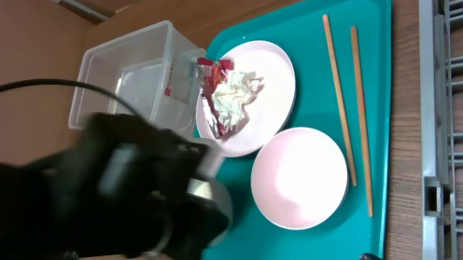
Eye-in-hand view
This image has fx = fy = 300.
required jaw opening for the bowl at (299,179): 11.6cm
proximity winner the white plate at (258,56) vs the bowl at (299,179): the bowl
